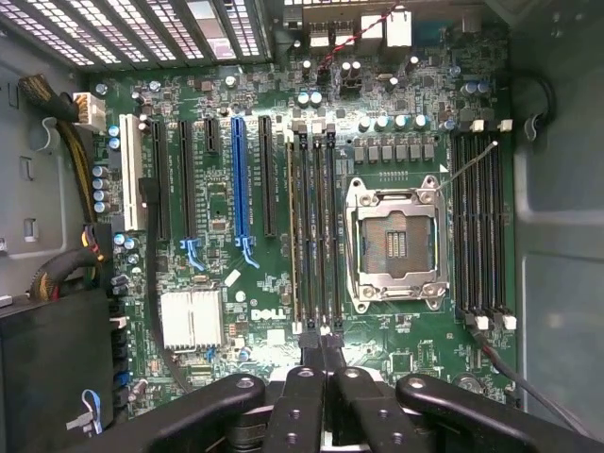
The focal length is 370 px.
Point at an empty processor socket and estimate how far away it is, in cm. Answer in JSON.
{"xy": [394, 241], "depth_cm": 28.3}
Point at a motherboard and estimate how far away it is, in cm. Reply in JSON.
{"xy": [217, 198], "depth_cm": 28.7}
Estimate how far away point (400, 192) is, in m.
0.280
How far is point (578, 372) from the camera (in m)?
0.225
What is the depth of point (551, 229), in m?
0.247
